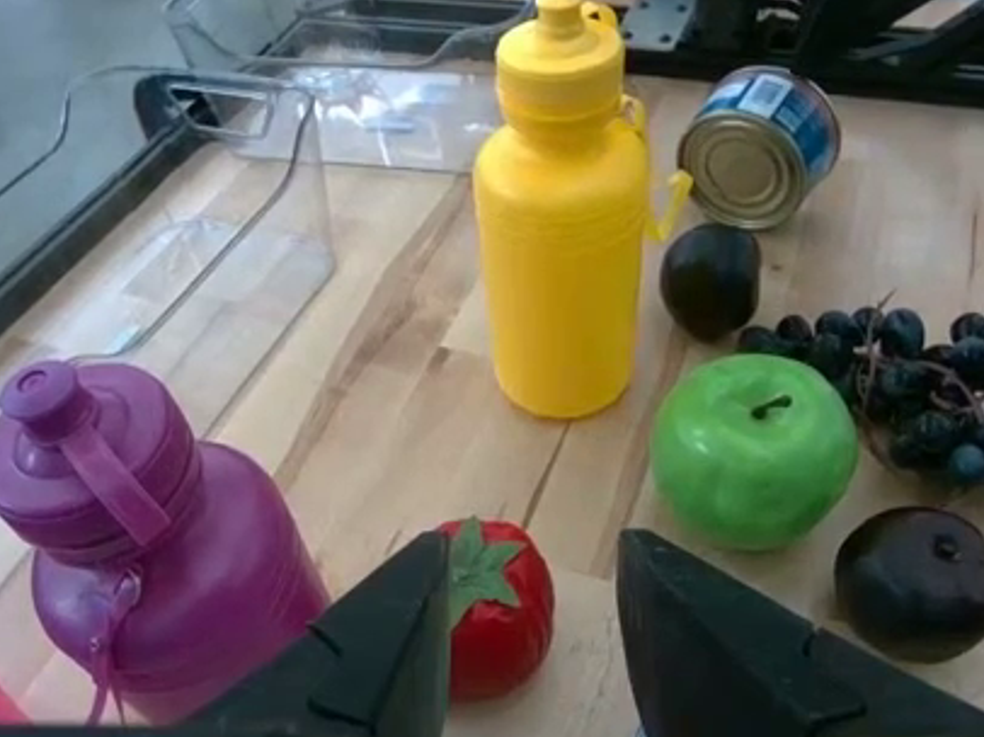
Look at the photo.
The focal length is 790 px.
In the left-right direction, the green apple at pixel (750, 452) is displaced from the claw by 10 cm right.
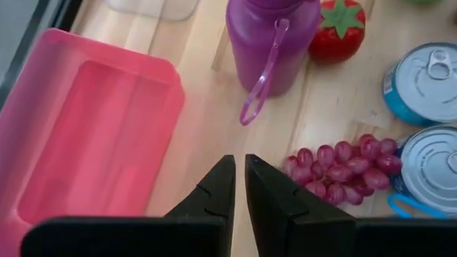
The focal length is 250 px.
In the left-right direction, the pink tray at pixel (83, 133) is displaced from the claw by 19 cm left.
